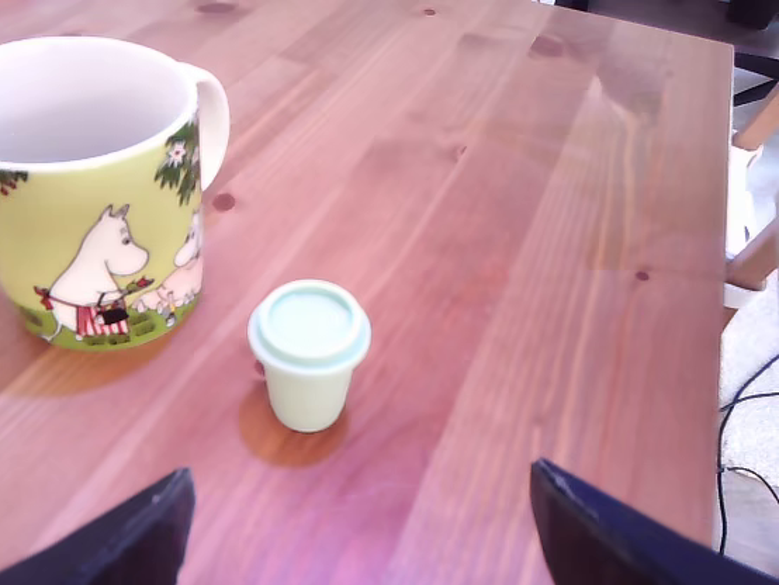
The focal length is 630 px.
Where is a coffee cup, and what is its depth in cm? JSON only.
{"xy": [71, 183], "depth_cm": 17.1}
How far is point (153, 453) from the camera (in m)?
0.202
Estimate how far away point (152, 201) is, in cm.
19.1
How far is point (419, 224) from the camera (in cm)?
29.2
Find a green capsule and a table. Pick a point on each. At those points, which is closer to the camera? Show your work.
Green capsule: at (310, 353), depth ≈ 17.9 cm
Table: at (512, 280), depth ≈ 26.9 cm
Compare the depths: 17.9 < 26.9
Answer: green capsule
